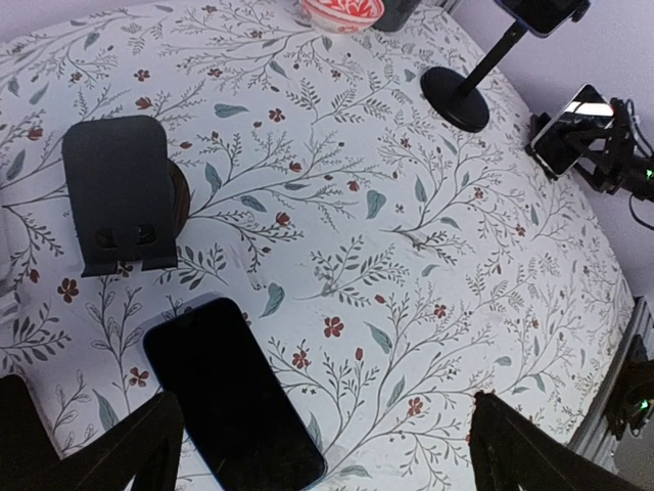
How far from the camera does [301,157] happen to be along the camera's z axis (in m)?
0.31

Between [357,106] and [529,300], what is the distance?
0.29 meters

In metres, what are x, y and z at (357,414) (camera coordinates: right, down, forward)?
(0.025, 0.129, 0.237)

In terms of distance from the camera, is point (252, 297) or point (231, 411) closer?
point (231, 411)

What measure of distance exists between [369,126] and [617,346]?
50.2 centimetres

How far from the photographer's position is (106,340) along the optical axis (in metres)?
0.20

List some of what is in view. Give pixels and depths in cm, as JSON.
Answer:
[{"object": "empty black stand", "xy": [118, 195], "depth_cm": 19.1}]

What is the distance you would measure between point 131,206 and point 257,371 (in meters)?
0.14

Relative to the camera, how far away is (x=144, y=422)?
0.236ft

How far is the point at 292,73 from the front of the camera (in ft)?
1.14

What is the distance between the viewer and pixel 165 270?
23.0 cm

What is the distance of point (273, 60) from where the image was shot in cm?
34.7

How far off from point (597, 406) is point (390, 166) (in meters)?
0.42

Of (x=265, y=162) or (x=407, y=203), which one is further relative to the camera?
(x=407, y=203)

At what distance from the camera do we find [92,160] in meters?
0.17

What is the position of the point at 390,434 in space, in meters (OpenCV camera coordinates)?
(0.052, 0.150, 0.239)

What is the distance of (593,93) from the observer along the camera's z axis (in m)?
0.39

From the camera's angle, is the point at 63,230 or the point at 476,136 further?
the point at 476,136
